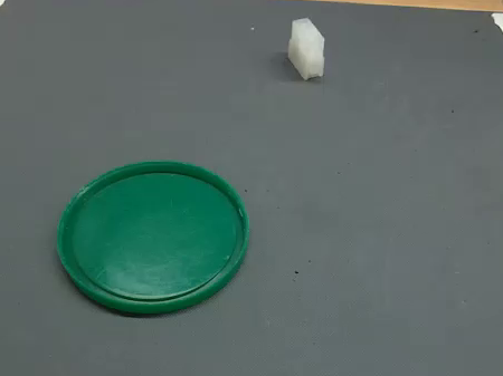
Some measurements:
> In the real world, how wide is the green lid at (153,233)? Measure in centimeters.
8.5
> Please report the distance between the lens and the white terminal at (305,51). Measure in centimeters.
38.7
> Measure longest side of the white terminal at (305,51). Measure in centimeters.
3.4
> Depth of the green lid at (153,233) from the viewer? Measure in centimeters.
31.6
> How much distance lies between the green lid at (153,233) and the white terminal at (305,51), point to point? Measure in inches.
5.8
